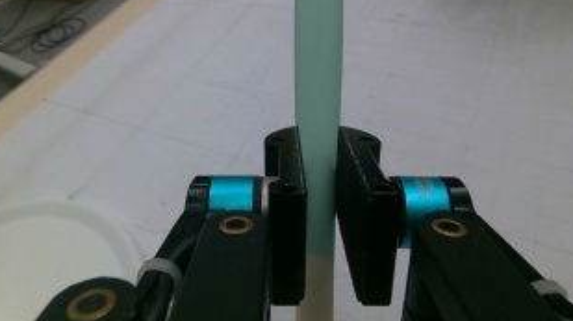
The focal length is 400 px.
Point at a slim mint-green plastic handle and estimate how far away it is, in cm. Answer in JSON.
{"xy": [316, 34], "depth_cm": 11.0}
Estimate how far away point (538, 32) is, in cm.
34.6
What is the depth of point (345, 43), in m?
0.380
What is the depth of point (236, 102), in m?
0.348
